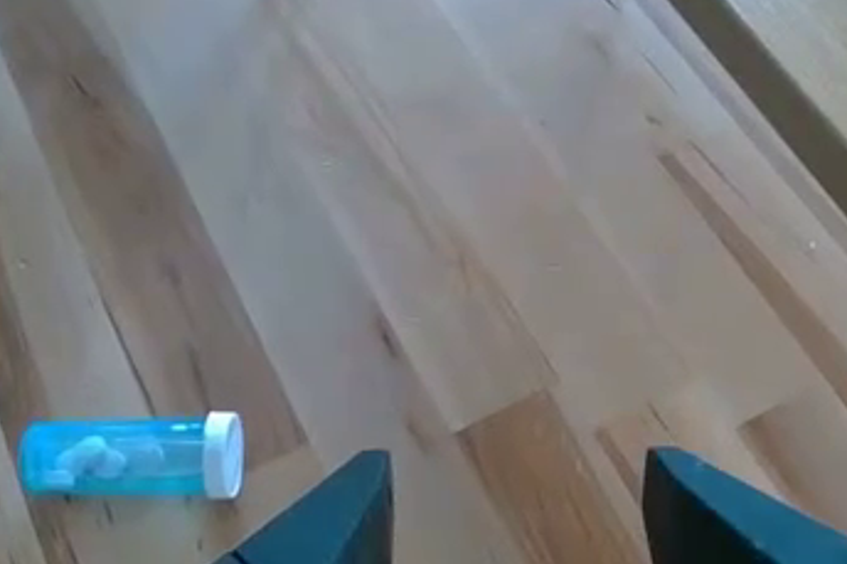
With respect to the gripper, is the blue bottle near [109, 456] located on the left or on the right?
left
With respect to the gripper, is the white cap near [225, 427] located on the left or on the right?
left
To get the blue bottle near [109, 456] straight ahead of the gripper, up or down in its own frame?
down
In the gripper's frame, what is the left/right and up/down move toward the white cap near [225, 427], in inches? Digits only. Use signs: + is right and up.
-3.2, -2.1
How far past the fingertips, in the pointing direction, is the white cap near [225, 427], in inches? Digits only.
4.9
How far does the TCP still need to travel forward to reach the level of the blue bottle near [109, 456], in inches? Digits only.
4.7
